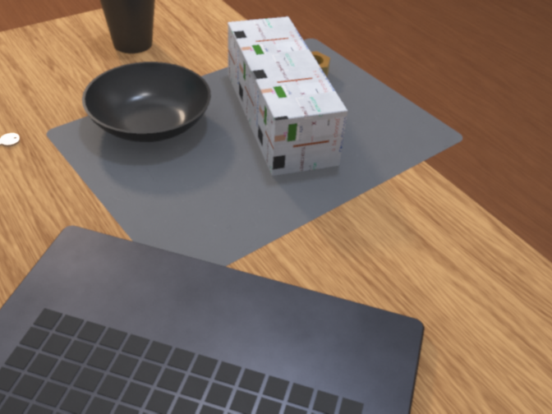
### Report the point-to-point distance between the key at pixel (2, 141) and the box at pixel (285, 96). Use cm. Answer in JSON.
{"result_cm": 30.5}

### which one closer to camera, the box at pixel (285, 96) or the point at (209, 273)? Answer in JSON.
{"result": "point at (209, 273)"}

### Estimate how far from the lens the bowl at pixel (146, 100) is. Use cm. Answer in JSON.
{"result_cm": 74.2}

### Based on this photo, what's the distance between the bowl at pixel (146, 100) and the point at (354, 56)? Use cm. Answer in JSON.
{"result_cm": 144.0}

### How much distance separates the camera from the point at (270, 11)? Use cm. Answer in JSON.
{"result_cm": 226.9}

